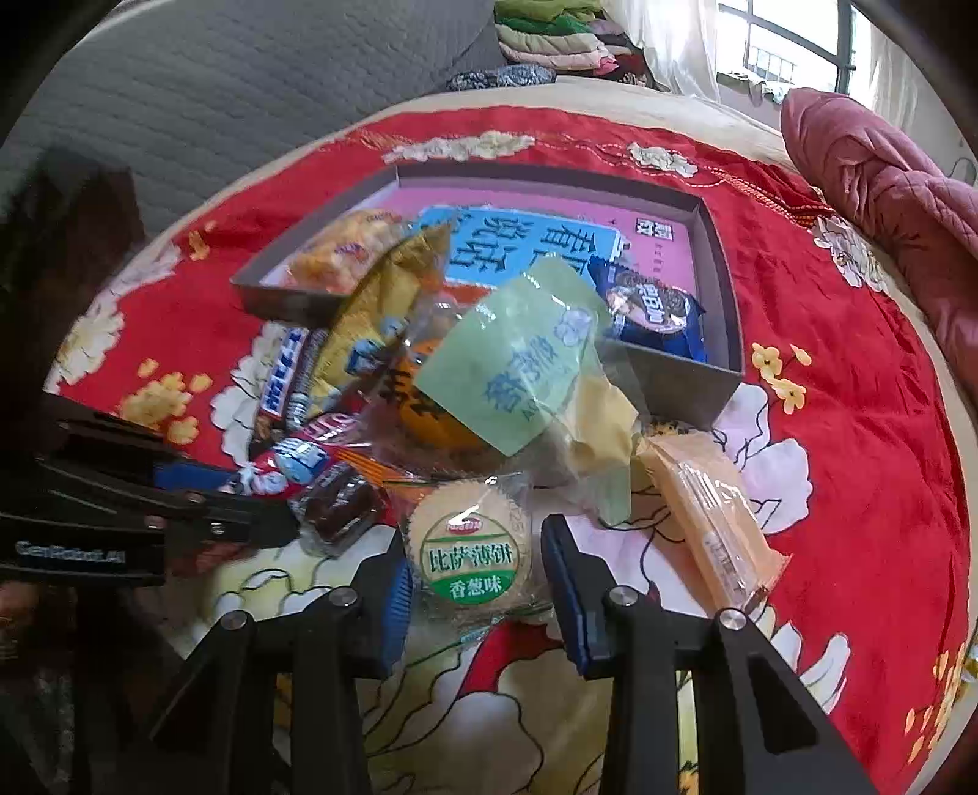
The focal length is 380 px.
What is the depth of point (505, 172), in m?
0.288
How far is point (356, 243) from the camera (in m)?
0.205
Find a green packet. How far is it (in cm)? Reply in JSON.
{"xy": [504, 371], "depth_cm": 11.5}
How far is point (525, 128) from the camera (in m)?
0.425
